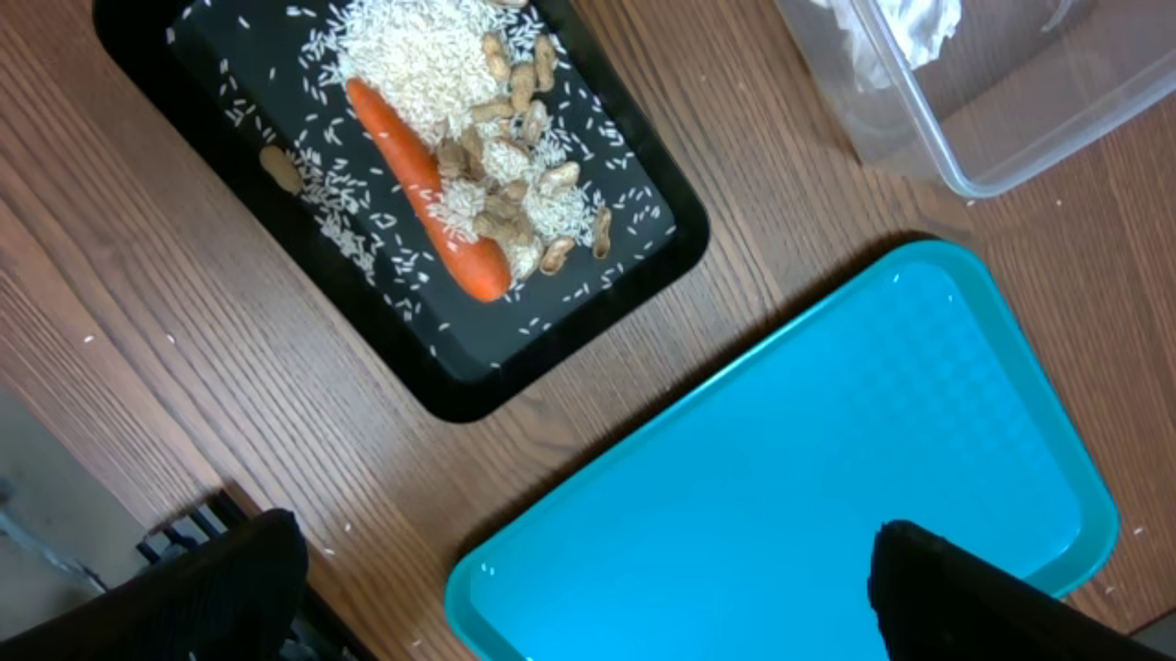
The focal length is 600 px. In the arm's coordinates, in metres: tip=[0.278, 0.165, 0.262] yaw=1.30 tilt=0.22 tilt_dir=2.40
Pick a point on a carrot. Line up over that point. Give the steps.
Carrot: at (474, 259)
Going straight down, the gripper lands at: (543, 273)
Offset right in the image ≈ -0.037 m
Offset up in the image ≈ 0.010 m
Image right, in the arm's axes = (cos(yaw), sin(yaw)) = (cos(1.30), sin(1.30)) = (0.267, 0.964)
Image up, in the arm's axes = (-sin(yaw), cos(yaw)) = (-0.964, 0.267)
Move = offset right × image right + offset up × image up = -0.037 × (0.267, 0.964) + 0.010 × (-0.964, 0.267) = (-0.020, -0.033) m
Target = tip + move = (0.278, 0.165) + (-0.020, -0.033) = (0.258, 0.132) m
Distance to move = √((-0.020)² + (-0.033)²) = 0.039 m
Lined up before moving (within 0.02 m)? 0.039 ≥ 0.02, so no
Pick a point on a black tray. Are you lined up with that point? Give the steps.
Black tray: at (463, 360)
Going straight down, the gripper lands at: (543, 273)
Offset right in the image ≈ -0.048 m
Offset up in the image ≈ -0.055 m
Image right, in the arm's axes = (cos(yaw), sin(yaw)) = (cos(1.30), sin(1.30)) = (0.267, 0.964)
Image up, in the arm's axes = (-sin(yaw), cos(yaw)) = (-0.964, 0.267)
Move = offset right × image right + offset up × image up = -0.048 × (0.267, 0.964) + (-0.055) × (-0.964, 0.267) = (0.040, -0.061) m
Target = tip + move = (0.278, 0.165) + (0.040, -0.061) = (0.318, 0.104) m
Distance to move = √(0.040² + (-0.061)²) = 0.073 m
Lined up (within 0.02 m)? 0.073 ≥ 0.02, so no
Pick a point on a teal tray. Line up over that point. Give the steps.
Teal tray: at (884, 419)
Going straight down, the gripper lands at: (543, 273)
Offset right in the image ≈ 0.227 m
Offset up in the image ≈ -0.100 m
Image right, in the arm's axes = (cos(yaw), sin(yaw)) = (cos(1.30), sin(1.30)) = (0.267, 0.964)
Image up, in the arm's axes = (-sin(yaw), cos(yaw)) = (-0.964, 0.267)
Move = offset right × image right + offset up × image up = 0.227 × (0.267, 0.964) + (-0.100) × (-0.964, 0.267) = (0.157, 0.192) m
Target = tip + move = (0.278, 0.165) + (0.157, 0.192) = (0.435, 0.357) m
Distance to move = √(0.157² + 0.192²) = 0.248 m
Lined up before moving (within 0.02 m)? 0.248 ≥ 0.02, so no
